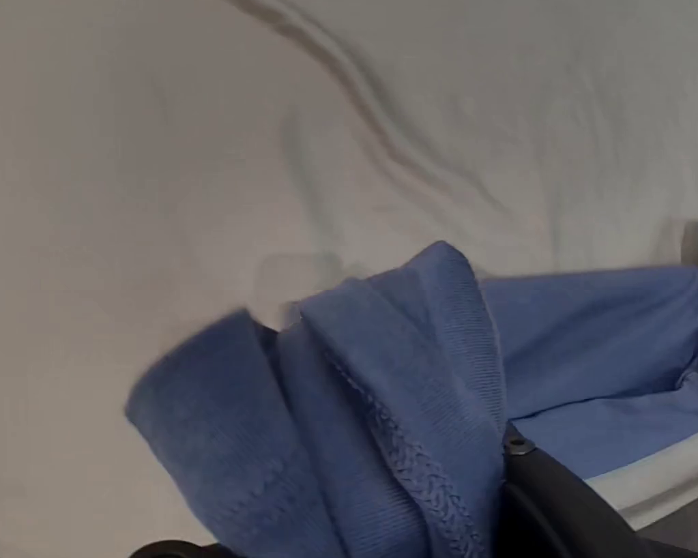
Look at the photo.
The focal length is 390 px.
The spot at pixel (594, 478) and the spot at pixel (205, 149): which one is nearer to the camera?
=> That's the spot at pixel (594, 478).
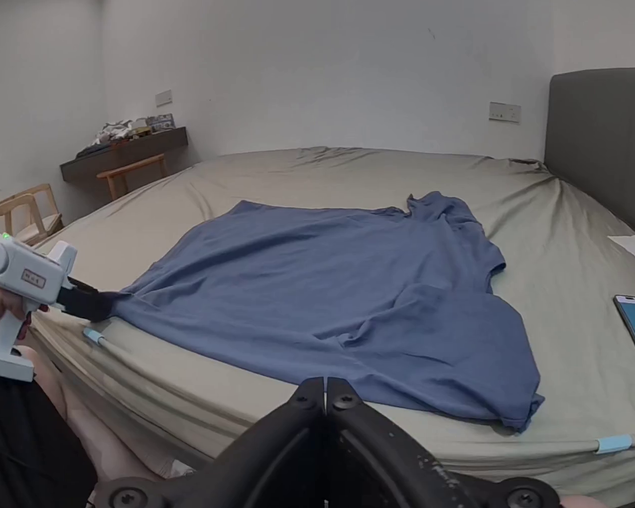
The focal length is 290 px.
The spot at pixel (396, 153) and the spot at pixel (88, 320): which one is nearer to the camera?
=> That's the spot at pixel (88, 320).
